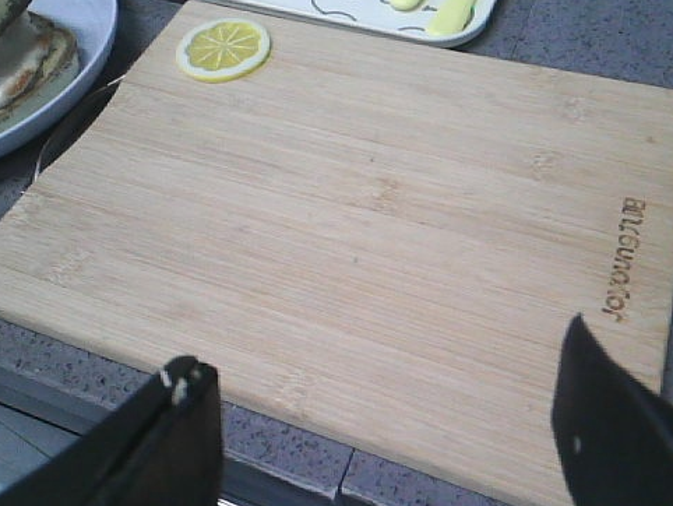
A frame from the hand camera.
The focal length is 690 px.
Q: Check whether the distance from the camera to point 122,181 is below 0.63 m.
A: yes
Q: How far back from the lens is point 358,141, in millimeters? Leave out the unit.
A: 376
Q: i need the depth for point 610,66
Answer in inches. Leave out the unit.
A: 16.1
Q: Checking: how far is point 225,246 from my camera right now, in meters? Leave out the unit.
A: 0.346
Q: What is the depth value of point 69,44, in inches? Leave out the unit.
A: 17.2
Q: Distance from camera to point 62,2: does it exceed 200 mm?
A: yes
